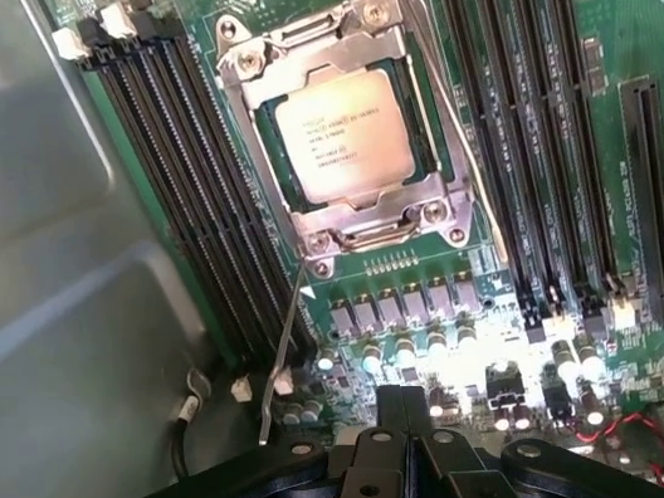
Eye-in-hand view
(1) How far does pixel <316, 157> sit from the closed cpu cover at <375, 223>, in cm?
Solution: 3.2 cm
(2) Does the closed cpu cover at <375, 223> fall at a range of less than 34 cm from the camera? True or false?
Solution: true
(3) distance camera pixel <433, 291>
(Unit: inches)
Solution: 7.4 in
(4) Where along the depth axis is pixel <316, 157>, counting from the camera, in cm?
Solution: 17.7 cm
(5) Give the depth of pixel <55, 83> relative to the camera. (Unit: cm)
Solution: 18.4 cm
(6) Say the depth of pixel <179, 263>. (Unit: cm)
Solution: 21.6 cm
